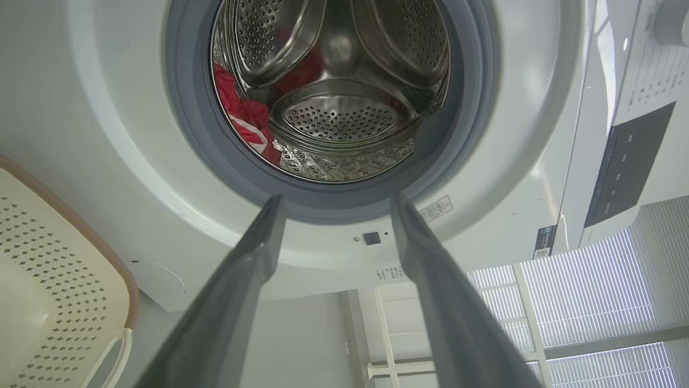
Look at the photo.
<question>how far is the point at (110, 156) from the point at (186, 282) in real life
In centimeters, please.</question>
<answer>25.1 centimetres</answer>
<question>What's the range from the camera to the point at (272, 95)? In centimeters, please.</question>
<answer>66.5 centimetres</answer>
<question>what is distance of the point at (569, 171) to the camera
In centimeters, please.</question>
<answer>29.4 centimetres</answer>
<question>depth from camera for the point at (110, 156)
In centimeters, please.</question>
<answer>30.4 centimetres</answer>
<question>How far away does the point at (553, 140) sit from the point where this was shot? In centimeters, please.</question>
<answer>27.2 centimetres</answer>
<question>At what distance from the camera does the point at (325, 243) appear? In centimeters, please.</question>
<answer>40.2 centimetres</answer>
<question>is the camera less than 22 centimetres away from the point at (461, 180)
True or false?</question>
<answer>false</answer>
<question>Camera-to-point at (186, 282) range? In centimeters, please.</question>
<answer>45.2 centimetres</answer>
